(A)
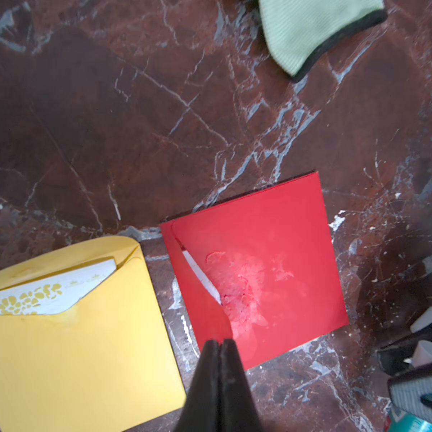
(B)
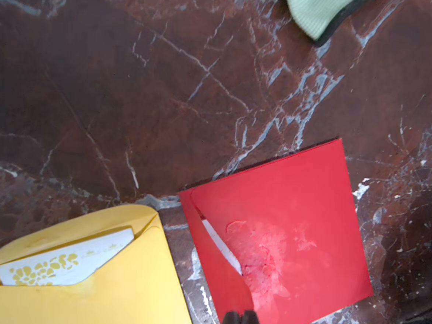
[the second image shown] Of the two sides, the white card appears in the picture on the left.
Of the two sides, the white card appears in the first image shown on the left.
